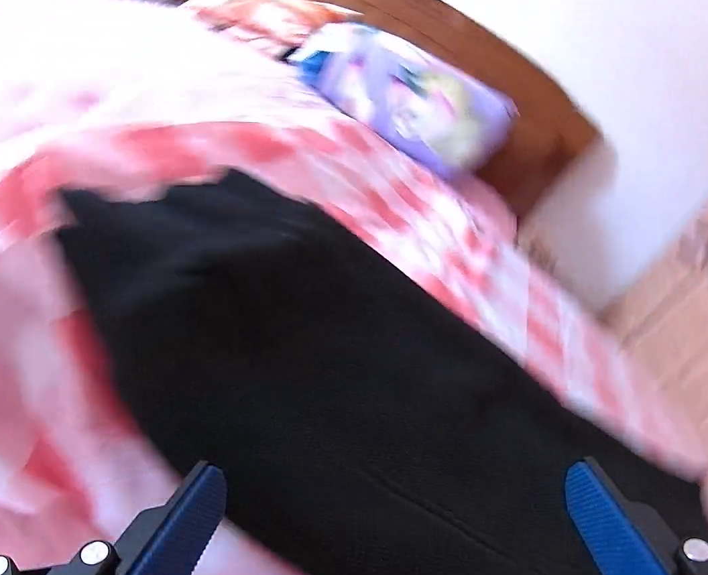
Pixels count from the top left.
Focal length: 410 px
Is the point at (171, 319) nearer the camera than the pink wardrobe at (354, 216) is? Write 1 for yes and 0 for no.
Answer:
Not visible
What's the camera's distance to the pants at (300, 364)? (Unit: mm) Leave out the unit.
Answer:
179
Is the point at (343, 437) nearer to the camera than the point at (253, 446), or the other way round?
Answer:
point at (253, 446)
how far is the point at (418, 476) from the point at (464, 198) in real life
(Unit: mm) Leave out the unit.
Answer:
1201
